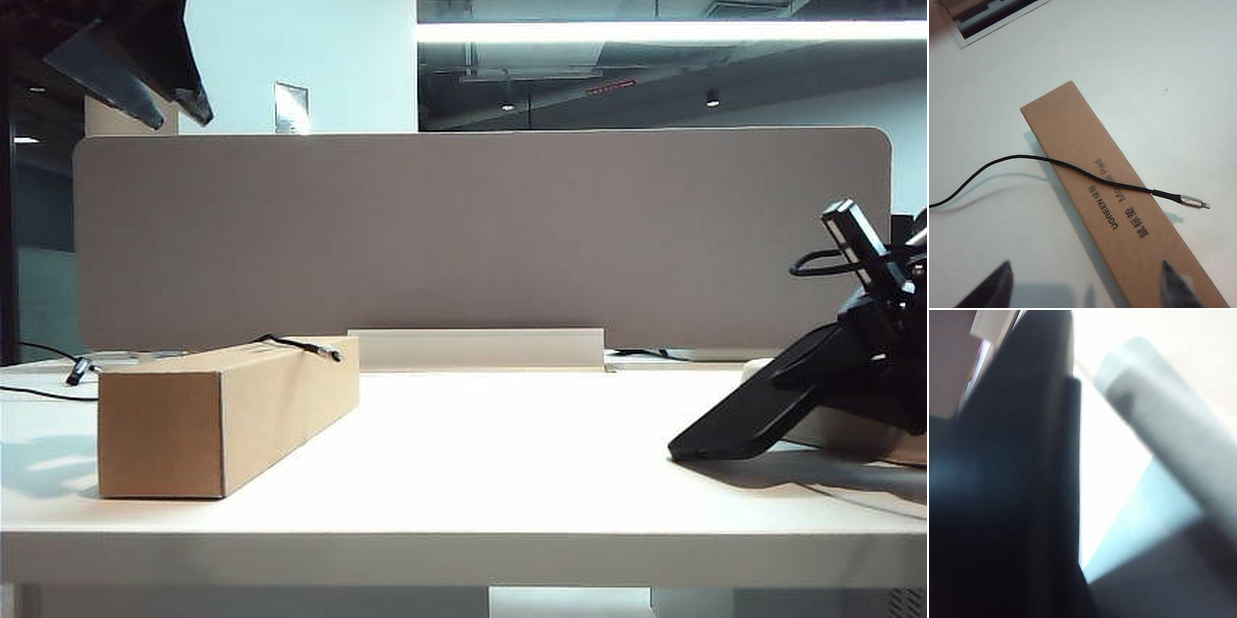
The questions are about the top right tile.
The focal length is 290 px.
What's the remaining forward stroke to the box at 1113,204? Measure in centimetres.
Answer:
14.6 cm
